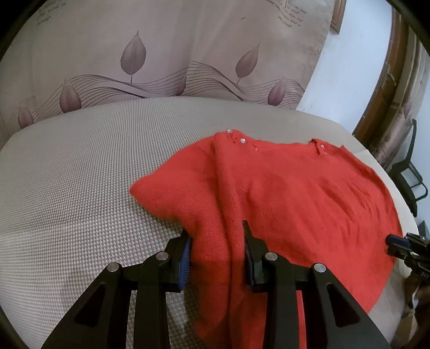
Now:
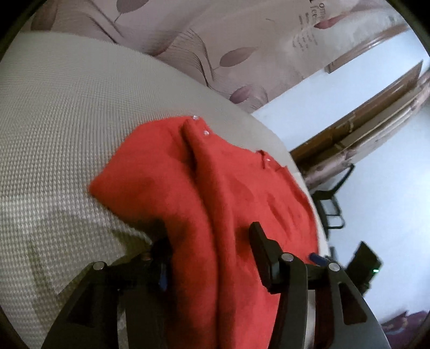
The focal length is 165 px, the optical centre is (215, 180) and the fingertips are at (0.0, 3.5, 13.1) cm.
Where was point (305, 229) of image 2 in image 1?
[378, 205]
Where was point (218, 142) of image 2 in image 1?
[257, 145]
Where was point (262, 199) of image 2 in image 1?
[316, 186]
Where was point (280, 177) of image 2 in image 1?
[339, 159]
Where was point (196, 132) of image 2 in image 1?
[219, 145]
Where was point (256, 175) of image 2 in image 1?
[306, 165]
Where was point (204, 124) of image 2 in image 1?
[240, 134]
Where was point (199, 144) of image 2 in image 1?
[218, 155]
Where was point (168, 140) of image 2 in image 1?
[198, 157]
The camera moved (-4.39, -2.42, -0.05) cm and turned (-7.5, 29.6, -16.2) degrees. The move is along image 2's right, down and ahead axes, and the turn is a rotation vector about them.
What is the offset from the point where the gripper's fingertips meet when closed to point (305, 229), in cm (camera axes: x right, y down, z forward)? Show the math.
Same point in image 1: (378, 205)
Lens distortion: too large to triangulate
Estimated depth ~ 28.5 cm
Right of the camera ~ 18.2 cm
Down from the camera ~ 9.8 cm
From the fingertips = (right, down, depth) - fingertips = (18.2, 9.8, 28.5) - (0.0, 3.5, 13.1) = (18.2, 6.3, 15.4) cm
Between the fingers? no
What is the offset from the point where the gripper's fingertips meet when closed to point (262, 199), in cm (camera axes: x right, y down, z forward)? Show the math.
Same point in image 1: (316, 186)
Lens distortion: too large to triangulate
Estimated depth ~ 20.1 cm
Right of the camera ~ 5.9 cm
Down from the camera ~ 2.4 cm
From the fingertips = (right, down, depth) - fingertips = (5.9, 2.4, 20.1) - (0.0, 3.5, 13.1) = (5.9, -1.1, 7.0) cm
Between the fingers? no
